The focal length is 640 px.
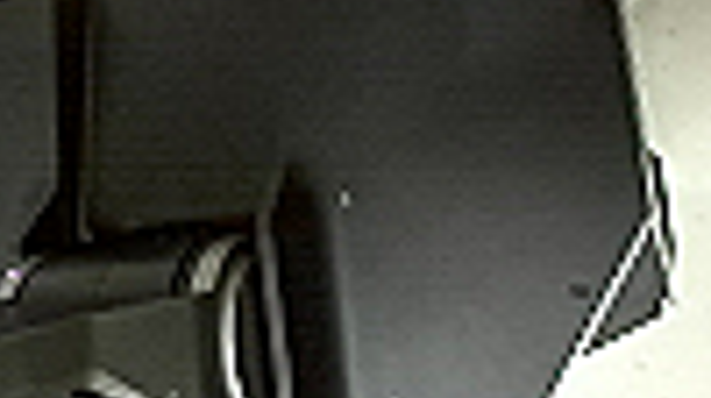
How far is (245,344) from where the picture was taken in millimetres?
382

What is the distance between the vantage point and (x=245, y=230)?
0.425m

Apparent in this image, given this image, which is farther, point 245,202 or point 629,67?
point 245,202

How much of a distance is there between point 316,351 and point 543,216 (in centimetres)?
16.4

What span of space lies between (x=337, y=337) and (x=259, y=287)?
0.064m

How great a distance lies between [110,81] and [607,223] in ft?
1.298

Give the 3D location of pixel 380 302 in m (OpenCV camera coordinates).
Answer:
(0.015, 0.065, 0.419)

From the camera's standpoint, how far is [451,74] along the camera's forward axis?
41.6cm

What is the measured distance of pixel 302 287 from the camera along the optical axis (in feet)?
1.394

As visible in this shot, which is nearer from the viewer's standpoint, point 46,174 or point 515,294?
point 515,294

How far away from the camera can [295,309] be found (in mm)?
424

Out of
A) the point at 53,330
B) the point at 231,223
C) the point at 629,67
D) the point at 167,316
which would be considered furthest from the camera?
the point at 231,223

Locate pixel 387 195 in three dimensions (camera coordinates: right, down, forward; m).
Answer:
(0.020, -0.003, 0.421)

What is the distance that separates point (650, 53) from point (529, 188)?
31.9 centimetres

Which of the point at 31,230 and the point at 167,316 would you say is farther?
the point at 31,230

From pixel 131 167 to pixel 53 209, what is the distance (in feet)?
0.232

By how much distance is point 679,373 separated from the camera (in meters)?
0.661

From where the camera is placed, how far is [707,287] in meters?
0.650

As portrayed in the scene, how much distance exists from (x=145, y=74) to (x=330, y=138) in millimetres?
194

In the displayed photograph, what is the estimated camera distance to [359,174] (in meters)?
0.425

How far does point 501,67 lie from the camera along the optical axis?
41.0 cm

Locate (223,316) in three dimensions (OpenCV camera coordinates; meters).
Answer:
(-0.076, 0.068, 0.369)

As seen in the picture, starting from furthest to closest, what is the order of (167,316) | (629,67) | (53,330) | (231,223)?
(231,223)
(629,67)
(167,316)
(53,330)
